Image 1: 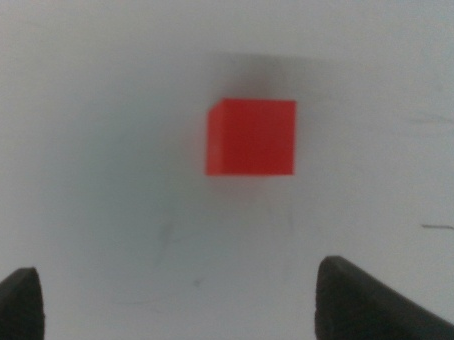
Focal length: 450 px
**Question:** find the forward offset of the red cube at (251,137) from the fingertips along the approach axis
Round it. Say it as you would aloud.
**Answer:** seventeen centimetres

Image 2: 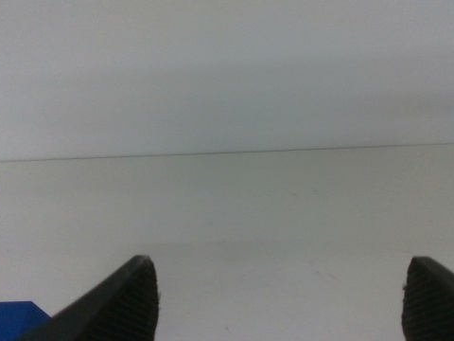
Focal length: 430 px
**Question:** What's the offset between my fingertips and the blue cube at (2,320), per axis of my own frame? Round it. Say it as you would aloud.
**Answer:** twenty-four centimetres left / nineteen centimetres down / twenty-two centimetres forward

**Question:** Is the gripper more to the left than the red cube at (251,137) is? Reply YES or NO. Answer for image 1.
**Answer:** YES

